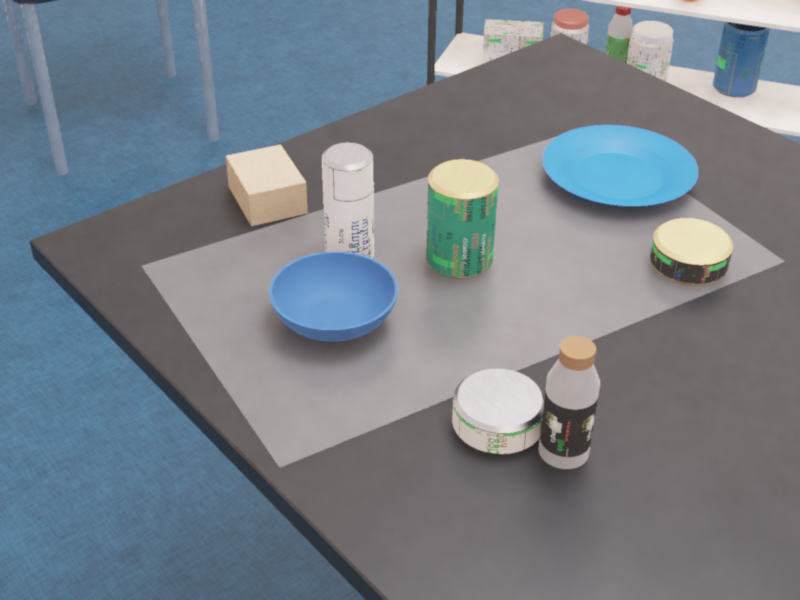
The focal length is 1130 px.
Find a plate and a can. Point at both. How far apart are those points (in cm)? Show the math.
Plate: pixel (620, 165), depth ≈ 140.5 cm
Can: pixel (461, 218), depth ≈ 117.2 cm
Difference across the image ≈ 22.6 cm
Depth difference = 140.5 - 117.2 = 23.3 cm
Straight-line distance = √(difference across the image² + depth difference²) = √(22.6² + 23.3²) = 32.5 cm
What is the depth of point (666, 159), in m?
1.404
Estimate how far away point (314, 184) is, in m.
1.374
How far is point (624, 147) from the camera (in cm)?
143.1
